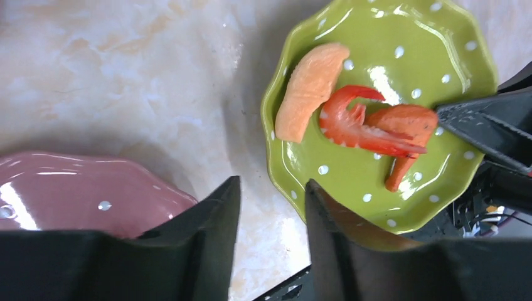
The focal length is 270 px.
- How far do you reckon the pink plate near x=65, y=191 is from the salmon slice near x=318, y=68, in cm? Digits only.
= 18.1
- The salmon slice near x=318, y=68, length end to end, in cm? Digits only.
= 7.4
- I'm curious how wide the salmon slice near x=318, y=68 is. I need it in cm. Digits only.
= 3.1
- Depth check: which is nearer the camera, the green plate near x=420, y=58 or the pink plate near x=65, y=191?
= pink plate
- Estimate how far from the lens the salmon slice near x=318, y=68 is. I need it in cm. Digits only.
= 18.7
